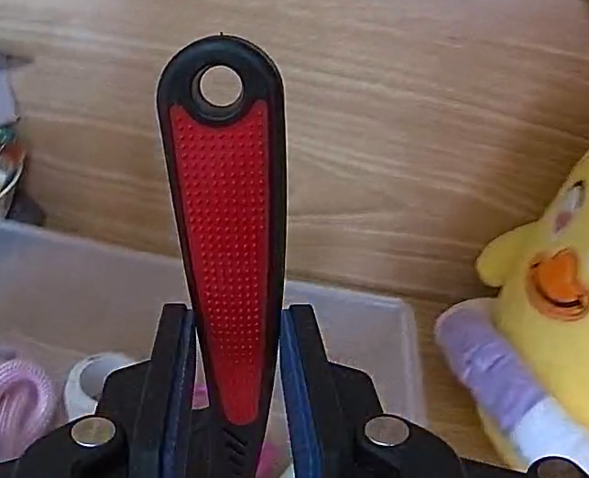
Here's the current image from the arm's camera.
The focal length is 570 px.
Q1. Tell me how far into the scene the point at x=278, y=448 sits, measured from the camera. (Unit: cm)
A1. Approximately 24.2 centimetres

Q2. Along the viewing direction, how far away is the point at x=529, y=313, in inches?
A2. Approximately 9.2 inches

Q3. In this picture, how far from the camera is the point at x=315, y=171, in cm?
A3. Approximately 32.5 centimetres

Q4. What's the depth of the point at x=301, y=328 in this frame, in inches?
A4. Approximately 4.4 inches

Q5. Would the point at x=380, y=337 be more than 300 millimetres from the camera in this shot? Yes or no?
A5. No

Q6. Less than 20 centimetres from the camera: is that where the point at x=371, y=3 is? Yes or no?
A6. No

